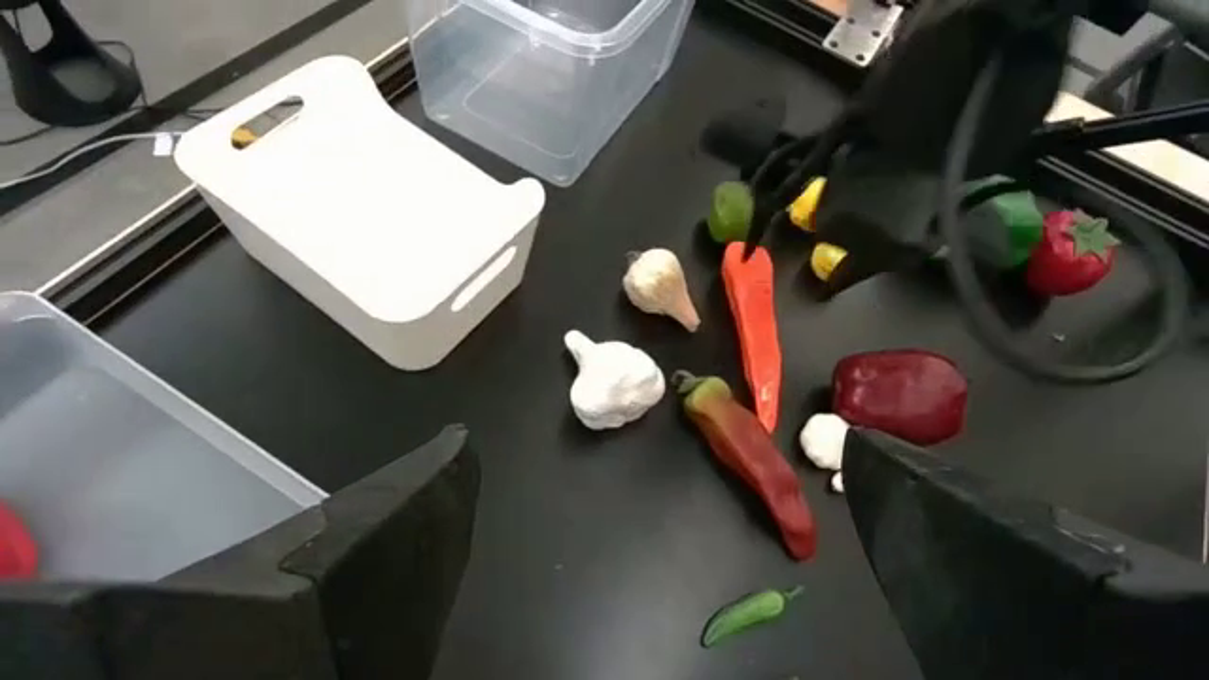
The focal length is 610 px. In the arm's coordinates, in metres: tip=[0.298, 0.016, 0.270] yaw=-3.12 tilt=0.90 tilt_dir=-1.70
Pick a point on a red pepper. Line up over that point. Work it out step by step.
Red pepper: at (728, 424)
Going straight down, the gripper lands at: (535, 626)
Error right in the picture ≈ 0.111 m
Error up in the picture ≈ 0.115 m
Picture right, in the arm's axes = (cos(yaw), sin(yaw)) = (cos(-3.12), sin(-3.12)) = (-1.000, -0.022)
Picture up, in the arm's axes = (-sin(yaw), cos(yaw)) = (0.022, -1.000)
Move = error right × picture right + error up × picture up = 0.111 × (-1.000, -0.022) + 0.115 × (0.022, -1.000) = (-0.108, -0.117) m
Target = tip + move = (0.298, 0.016) + (-0.108, -0.117) = (0.190, -0.101) m
Length of the move = √((-0.108)² + (-0.117)²) = 0.159 m
Lined up already (within 0.02 m)? 0.159 ≥ 0.02, so no
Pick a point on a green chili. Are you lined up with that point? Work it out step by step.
Green chili: at (749, 612)
Going straight down, the gripper lands at: (535, 626)
Error right in the picture ≈ 0.120 m
Error up in the picture ≈ 0.007 m
Picture right, in the arm's axes = (cos(yaw), sin(yaw)) = (cos(-3.12), sin(-3.12)) = (-1.000, -0.022)
Picture up, in the arm's axes = (-sin(yaw), cos(yaw)) = (0.022, -1.000)
Move = error right × picture right + error up × picture up = 0.120 × (-1.000, -0.022) + 0.007 × (0.022, -1.000) = (-0.120, -0.010) m
Target = tip + move = (0.298, 0.016) + (-0.120, -0.010) = (0.178, 0.006) m
Length of the move = √((-0.120)² + (-0.010)²) = 0.120 m
Lined up (within 0.02 m)? 0.120 ≥ 0.02, so no
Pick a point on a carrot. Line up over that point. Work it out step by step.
Carrot: at (745, 274)
Going straight down, the gripper lands at: (535, 626)
Error right in the picture ≈ 0.133 m
Error up in the picture ≈ 0.231 m
Picture right, in the arm's axes = (cos(yaw), sin(yaw)) = (cos(-3.12), sin(-3.12)) = (-1.000, -0.022)
Picture up, in the arm's axes = (-sin(yaw), cos(yaw)) = (0.022, -1.000)
Move = error right × picture right + error up × picture up = 0.133 × (-1.000, -0.022) + 0.231 × (0.022, -1.000) = (-0.128, -0.234) m
Target = tip + move = (0.298, 0.016) + (-0.128, -0.234) = (0.170, -0.218) m
Length of the move = √((-0.128)² + (-0.234)²) = 0.267 m
Lined up already (within 0.02 m)? 0.267 ≥ 0.02, so no
